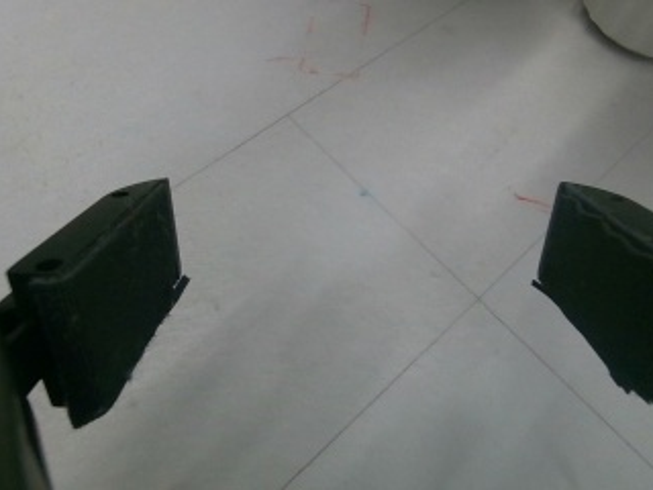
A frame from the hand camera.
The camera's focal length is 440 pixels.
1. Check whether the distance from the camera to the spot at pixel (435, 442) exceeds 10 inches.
no
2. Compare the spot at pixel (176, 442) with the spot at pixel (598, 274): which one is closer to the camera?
the spot at pixel (598, 274)
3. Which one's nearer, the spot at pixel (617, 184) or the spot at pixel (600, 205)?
the spot at pixel (600, 205)
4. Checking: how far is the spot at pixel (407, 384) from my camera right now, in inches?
4.9 inches
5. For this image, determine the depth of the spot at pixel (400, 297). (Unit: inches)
5.3 inches
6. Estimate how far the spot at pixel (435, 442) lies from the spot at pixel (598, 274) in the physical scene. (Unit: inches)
2.5 inches
